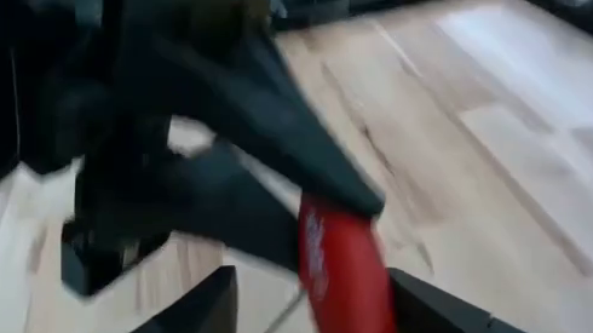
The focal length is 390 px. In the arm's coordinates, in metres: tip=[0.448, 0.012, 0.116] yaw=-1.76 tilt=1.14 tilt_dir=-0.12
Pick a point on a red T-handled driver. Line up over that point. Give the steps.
Red T-handled driver: pixel (345, 277)
Where the gripper would land: (312, 285)
Gap right in the picture ~ 0.008 m
Gap up in the picture ~ -0.011 m (as if seen from straight overhead; perspective puts the point's pixel above the landing spot)
Picture right, in the arm's axes = (cos(yaw), sin(yaw)) = (cos(-1.76), sin(-1.76)) = (-0.188, -0.982)
Picture up, in the arm's axes = (-sin(yaw), cos(yaw)) = (0.982, -0.188)
Move = gap right * picture right + gap up * picture up = 0.008 * (-0.188, -0.982) + (-0.011) * (0.982, -0.188) = (-0.012, -0.006) m
Goal = tip + move = (0.448, 0.012) + (-0.012, -0.006) = (0.436, 0.006) m
Length of the move = sqrt((-0.012)**2 + (-0.006)**2) = 0.013 m
Lined up before the move (within 0.02 m)? 0.013 < 0.02, so yes
